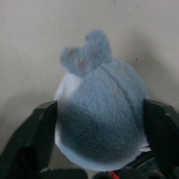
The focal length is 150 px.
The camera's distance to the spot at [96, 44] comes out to 9 cm.
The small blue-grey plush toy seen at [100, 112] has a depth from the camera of 8 cm.
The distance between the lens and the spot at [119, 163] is 9 cm.
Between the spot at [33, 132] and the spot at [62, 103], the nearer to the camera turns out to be the spot at [33, 132].
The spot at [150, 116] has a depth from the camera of 8 cm.
